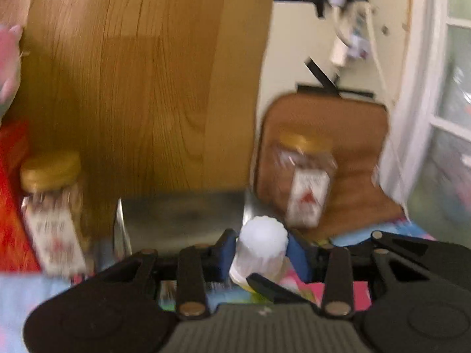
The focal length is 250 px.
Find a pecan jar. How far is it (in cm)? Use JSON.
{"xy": [305, 167], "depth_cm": 37.8}
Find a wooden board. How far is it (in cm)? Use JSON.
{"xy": [142, 66], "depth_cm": 30.3}
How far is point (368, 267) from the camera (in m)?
0.088
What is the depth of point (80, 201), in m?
0.237
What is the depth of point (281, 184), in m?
0.396
